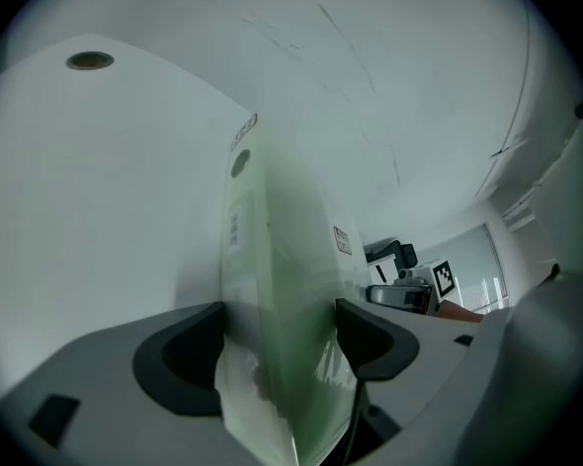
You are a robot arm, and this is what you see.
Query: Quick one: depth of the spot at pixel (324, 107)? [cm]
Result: Around 41.4 cm.
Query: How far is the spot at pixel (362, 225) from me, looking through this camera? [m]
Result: Around 1.351 m.
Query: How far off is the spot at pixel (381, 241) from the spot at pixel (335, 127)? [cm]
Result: Around 187.2 cm.
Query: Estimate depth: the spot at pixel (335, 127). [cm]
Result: Around 49.2 cm.
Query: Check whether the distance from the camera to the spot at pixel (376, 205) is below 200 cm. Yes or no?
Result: Yes.
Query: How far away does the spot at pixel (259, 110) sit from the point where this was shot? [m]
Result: Around 0.398 m.
